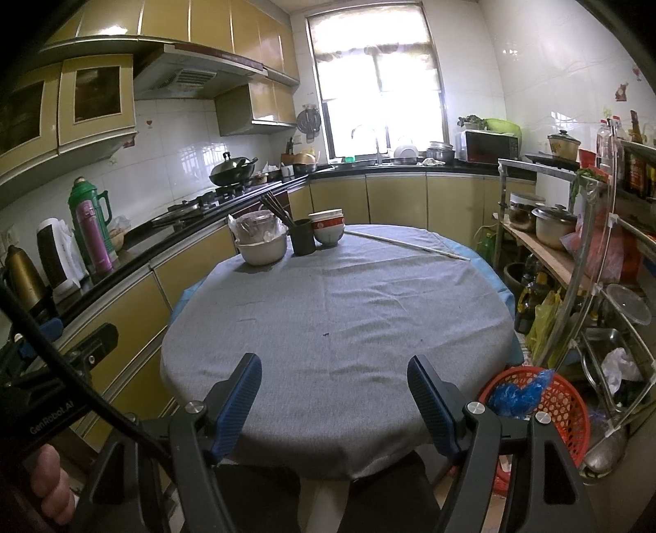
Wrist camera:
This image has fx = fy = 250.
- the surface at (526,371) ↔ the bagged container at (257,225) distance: 77.8 cm
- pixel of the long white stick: (405,244)
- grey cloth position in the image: (340,311)
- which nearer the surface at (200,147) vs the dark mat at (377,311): can't see any dark mat
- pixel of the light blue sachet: not in view
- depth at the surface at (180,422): 6.6 cm
